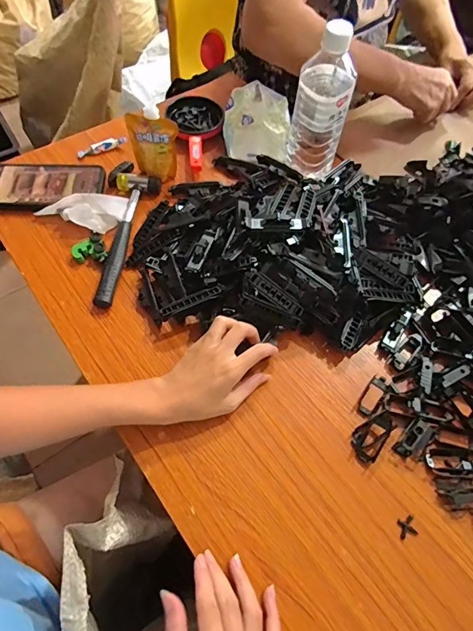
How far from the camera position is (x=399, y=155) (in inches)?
26.58

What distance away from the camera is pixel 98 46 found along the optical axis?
3.541ft

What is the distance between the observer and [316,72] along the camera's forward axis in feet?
1.72

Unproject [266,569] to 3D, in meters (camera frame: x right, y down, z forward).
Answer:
(0.027, 0.231, 0.370)

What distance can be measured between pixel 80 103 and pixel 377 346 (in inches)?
45.91

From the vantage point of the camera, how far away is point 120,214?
558mm

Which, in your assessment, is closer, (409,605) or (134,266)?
(409,605)

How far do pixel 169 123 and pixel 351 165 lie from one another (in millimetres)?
287

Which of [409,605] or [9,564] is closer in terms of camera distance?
[409,605]

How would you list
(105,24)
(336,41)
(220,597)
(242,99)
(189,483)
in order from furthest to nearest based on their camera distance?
(105,24)
(242,99)
(336,41)
(189,483)
(220,597)

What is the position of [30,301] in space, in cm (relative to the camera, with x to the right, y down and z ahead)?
(-61.6, -4.0, 121.4)

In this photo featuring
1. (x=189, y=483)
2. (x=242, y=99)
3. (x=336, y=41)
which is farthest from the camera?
(x=242, y=99)

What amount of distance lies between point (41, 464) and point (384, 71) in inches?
42.56

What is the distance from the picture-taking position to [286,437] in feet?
1.43

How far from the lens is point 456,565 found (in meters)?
0.39

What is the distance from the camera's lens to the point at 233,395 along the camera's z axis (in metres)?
0.43

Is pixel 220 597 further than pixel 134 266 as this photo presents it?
No

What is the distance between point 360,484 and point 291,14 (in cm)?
59.4

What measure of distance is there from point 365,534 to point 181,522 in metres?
0.18

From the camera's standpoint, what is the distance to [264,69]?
0.79m

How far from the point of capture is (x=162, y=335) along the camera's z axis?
0.48 meters

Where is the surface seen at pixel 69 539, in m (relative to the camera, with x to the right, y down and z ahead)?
(-0.154, 0.206, 0.373)

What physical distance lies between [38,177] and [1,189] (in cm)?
5.3
